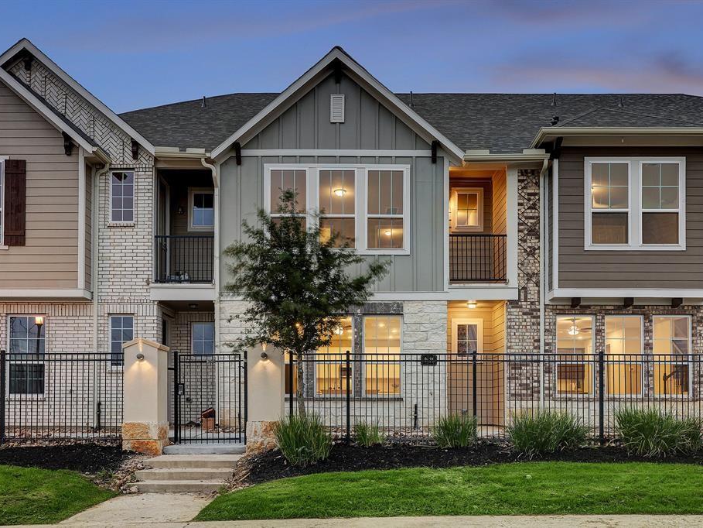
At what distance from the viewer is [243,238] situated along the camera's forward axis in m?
18.6

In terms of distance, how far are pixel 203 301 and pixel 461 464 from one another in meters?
7.94

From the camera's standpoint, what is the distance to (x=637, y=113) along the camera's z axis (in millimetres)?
19056

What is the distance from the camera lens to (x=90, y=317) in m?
18.7

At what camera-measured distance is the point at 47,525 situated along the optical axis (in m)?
10.9

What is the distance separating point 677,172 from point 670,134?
0.98m

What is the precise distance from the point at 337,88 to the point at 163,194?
4715mm

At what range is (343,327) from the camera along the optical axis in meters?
18.7

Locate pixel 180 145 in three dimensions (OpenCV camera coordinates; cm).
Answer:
(-385, -267, 1980)

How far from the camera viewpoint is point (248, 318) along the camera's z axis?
652 inches

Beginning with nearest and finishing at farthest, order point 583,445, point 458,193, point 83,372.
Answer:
point 583,445, point 83,372, point 458,193

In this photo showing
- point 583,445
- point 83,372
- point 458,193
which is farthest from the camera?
point 458,193

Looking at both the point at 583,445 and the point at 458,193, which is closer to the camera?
the point at 583,445

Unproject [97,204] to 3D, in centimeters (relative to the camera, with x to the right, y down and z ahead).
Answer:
(-547, -129, 1898)

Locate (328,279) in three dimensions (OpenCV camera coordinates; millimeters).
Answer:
(-394, 257, 14915)

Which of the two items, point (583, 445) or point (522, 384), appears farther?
point (522, 384)

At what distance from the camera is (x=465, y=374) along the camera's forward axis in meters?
19.9

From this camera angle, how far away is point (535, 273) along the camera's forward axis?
19.0 metres

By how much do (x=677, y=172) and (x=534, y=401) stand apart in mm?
5676

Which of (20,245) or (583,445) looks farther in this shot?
(20,245)

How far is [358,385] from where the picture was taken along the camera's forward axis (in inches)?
723

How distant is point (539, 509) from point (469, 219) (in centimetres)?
1114

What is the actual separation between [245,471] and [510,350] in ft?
24.1
